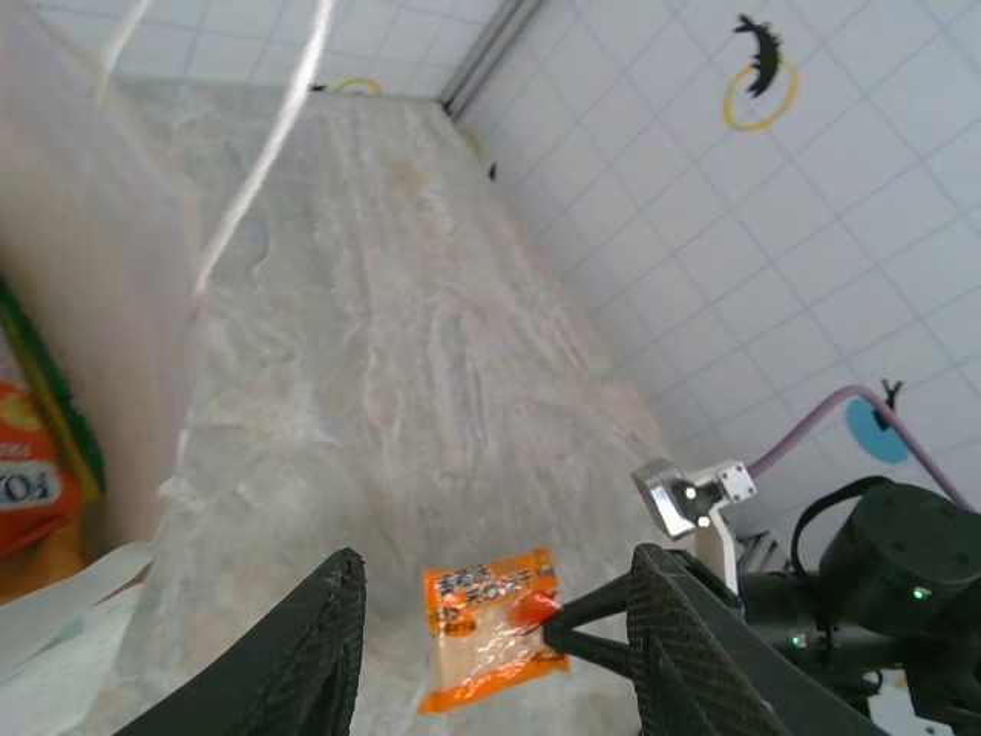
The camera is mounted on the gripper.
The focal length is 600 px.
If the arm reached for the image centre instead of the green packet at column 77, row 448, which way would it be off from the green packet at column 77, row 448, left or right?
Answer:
right
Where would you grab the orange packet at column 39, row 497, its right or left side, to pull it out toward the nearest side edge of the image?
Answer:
left
